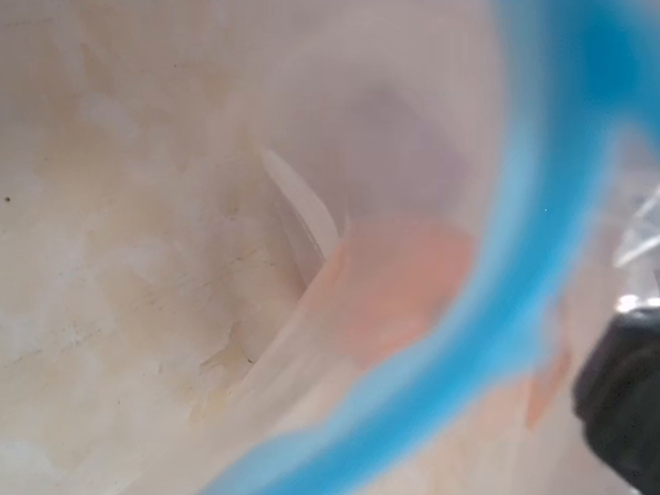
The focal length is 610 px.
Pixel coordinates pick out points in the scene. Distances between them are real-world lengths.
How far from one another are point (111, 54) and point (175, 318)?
0.11 meters

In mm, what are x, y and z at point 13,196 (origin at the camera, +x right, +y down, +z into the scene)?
(-124, -18, 242)

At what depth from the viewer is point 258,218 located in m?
0.31

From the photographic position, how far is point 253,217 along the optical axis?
0.31 metres

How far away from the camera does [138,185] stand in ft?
0.90

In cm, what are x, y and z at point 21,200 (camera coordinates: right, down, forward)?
(-12.1, -1.6, 24.4)

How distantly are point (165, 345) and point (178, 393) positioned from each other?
2.0 cm

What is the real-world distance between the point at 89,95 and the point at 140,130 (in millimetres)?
24

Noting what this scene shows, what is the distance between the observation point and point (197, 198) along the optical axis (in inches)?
11.44

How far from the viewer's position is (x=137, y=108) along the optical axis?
0.28 meters

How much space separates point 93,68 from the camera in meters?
0.27

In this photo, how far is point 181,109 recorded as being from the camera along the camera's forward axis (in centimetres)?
29.5

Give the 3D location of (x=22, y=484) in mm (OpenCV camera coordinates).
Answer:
(-116, 84, 222)

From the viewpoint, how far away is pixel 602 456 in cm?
7.8

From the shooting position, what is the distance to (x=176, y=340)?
0.27m
